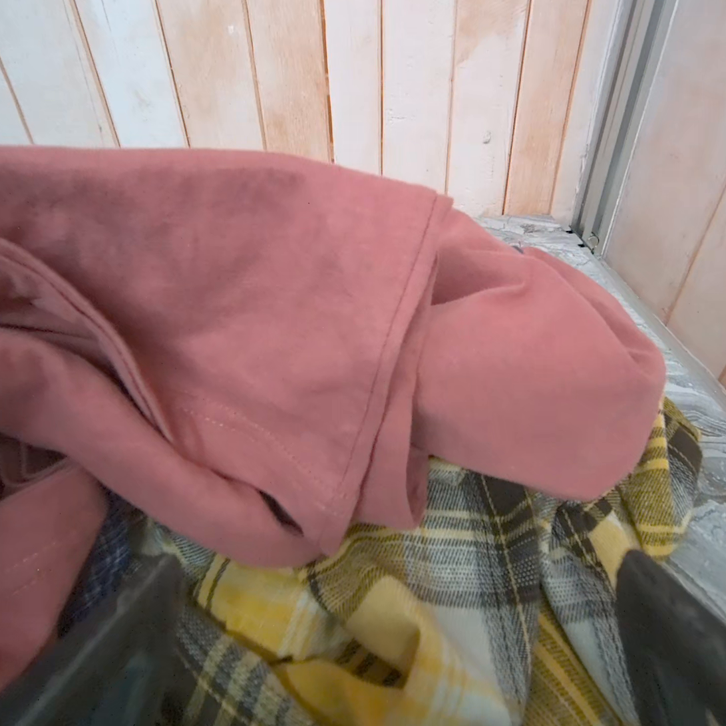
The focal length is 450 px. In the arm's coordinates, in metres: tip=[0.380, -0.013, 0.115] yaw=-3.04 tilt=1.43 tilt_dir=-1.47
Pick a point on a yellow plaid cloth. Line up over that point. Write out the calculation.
Yellow plaid cloth: at (412, 621)
Where the gripper would land: (402, 670)
Error right in the picture ≈ 0.003 m
Error up in the picture ≈ 0.010 m
Picture right, in the arm's axes = (cos(yaw), sin(yaw)) = (cos(-3.04), sin(-3.04)) = (-0.995, -0.101)
Picture up, in the arm's axes = (-sin(yaw), cos(yaw)) = (0.101, -0.995)
Move = error right · picture right + error up · picture up = 0.003 · (-0.995, -0.101) + 0.010 · (0.101, -0.995) = (-0.002, -0.010) m
Goal = tip + move = (0.380, -0.013) + (-0.002, -0.010) = (0.378, -0.023) m
Distance to move = √((-0.002)² + (-0.010)²) = 0.010 m
Lined up before moving (within 0.02 m)? 0.010 < 0.02, so yes
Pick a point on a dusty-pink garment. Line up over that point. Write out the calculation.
Dusty-pink garment: at (239, 318)
Where the gripper would land: (402, 670)
Error right in the picture ≈ -0.046 m
Error up in the picture ≈ 0.058 m
Picture right, in the arm's axes = (cos(yaw), sin(yaw)) = (cos(-3.04), sin(-3.04)) = (-0.995, -0.101)
Picture up, in the arm's axes = (-sin(yaw), cos(yaw)) = (0.101, -0.995)
Move = error right · picture right + error up · picture up = -0.046 · (-0.995, -0.101) + 0.058 · (0.101, -0.995) = (0.052, -0.053) m
Goal = tip + move = (0.380, -0.013) + (0.052, -0.053) = (0.432, -0.066) m
Distance to move = √(0.052² + (-0.053)²) = 0.074 m
Lined up before moving (within 0.02 m)? 0.074 ≥ 0.02, so no
